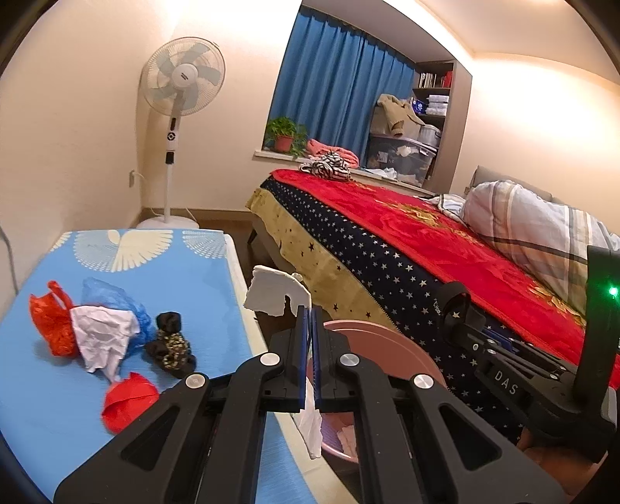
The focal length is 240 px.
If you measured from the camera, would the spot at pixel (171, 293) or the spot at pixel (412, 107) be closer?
the spot at pixel (171, 293)
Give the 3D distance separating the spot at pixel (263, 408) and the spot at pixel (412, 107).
2941 mm
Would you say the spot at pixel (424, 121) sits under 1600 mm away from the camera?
no
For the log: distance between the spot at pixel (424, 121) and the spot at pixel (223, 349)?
2994 mm
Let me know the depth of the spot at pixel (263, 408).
65 mm
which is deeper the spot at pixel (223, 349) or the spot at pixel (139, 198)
the spot at pixel (139, 198)
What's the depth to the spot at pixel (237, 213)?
1592 mm
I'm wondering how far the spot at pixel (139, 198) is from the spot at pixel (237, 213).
693 mm
